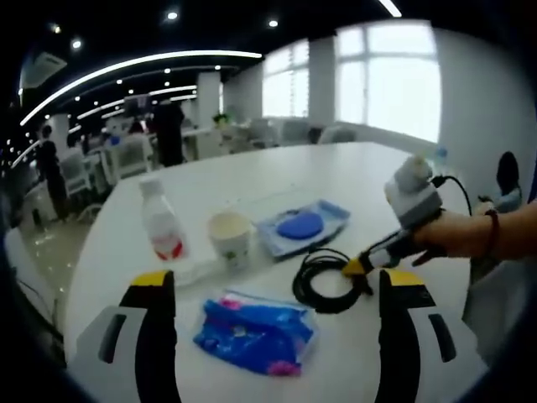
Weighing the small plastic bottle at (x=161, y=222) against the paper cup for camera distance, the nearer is the small plastic bottle.
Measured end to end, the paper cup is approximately 0.092 m.
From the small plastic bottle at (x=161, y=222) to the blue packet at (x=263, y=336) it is 0.181 m.
